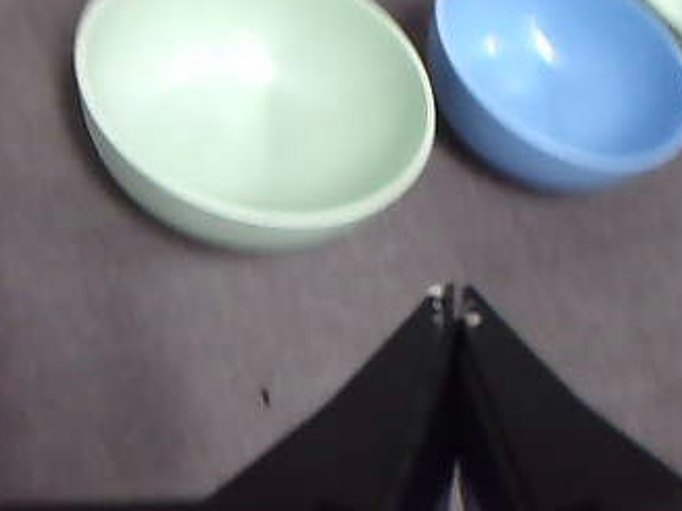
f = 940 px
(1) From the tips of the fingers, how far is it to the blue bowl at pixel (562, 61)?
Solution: 37.6 cm
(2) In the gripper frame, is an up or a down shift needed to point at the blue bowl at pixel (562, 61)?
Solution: down
